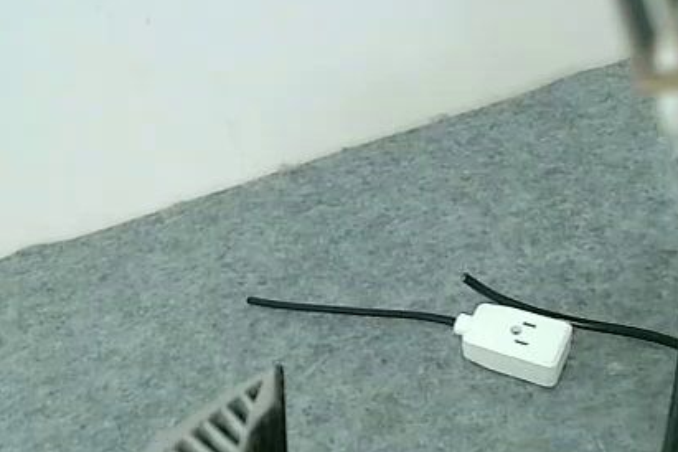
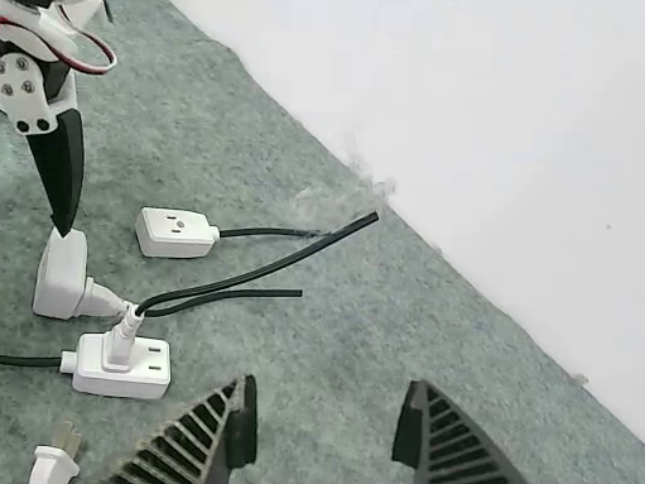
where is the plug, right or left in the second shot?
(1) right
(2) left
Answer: 2
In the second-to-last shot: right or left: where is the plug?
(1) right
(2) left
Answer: 1
